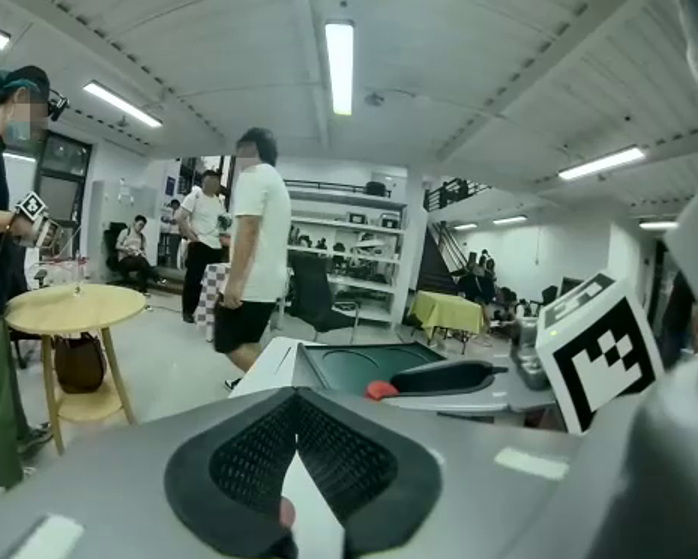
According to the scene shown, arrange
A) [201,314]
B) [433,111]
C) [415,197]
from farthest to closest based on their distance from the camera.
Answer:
1. [415,197]
2. [433,111]
3. [201,314]

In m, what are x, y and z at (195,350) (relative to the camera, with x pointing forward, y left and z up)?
(1.706, 1.369, -0.671)

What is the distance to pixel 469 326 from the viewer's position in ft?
8.905

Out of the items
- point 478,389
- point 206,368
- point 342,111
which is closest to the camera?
point 478,389

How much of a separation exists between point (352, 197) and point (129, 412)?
3330 mm

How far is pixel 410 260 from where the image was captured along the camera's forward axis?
3.646 meters

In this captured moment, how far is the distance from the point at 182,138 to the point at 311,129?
257.7 cm

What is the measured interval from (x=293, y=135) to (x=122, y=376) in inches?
159.42

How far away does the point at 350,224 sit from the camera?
3251 millimetres

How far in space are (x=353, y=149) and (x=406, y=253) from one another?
194.3 centimetres

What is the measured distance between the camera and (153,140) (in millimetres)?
2996

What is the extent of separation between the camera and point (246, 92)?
2.136 meters

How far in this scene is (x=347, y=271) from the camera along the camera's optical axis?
14.245 feet

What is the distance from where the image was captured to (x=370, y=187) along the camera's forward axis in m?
3.247

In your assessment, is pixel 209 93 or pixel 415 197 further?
pixel 415 197

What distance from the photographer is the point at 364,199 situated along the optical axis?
126.87 inches

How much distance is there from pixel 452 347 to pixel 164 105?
500.9cm

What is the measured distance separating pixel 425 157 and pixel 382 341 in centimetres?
307.7

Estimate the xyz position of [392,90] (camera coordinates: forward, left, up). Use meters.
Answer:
(2.058, -0.559, 1.998)

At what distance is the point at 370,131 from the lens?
3139 mm

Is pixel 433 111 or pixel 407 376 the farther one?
pixel 433 111

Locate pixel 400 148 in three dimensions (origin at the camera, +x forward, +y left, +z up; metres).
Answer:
(3.592, -0.935, 2.204)

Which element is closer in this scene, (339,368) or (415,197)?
(339,368)
